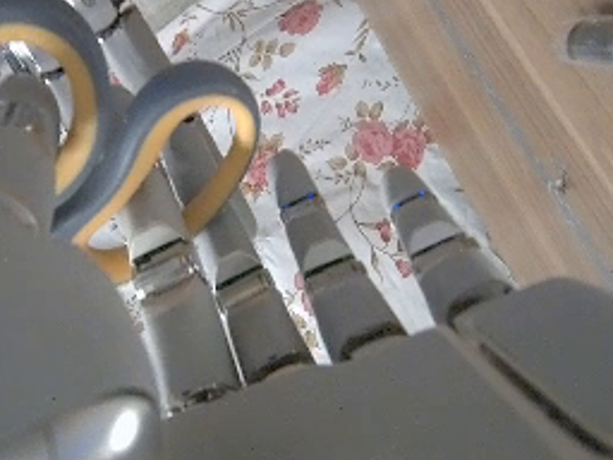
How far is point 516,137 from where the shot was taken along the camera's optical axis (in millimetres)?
438

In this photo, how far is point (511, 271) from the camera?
0.660 m

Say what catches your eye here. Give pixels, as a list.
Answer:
- grey-and-yellow-handled scissors (80, 128)

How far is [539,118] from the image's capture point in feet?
1.260

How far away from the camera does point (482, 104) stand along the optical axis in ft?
1.562

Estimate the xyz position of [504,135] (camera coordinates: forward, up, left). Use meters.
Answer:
(0.459, 0.068, -0.149)

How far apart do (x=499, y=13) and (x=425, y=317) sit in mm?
393

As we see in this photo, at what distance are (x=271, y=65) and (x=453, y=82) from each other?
0.347 m

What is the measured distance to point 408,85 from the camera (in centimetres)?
71.1

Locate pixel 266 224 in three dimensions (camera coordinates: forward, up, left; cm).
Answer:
(75.9, 0.7, 6.2)

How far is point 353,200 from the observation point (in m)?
0.743

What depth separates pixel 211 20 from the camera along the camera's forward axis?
0.855 m

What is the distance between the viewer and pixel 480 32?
40.7 cm
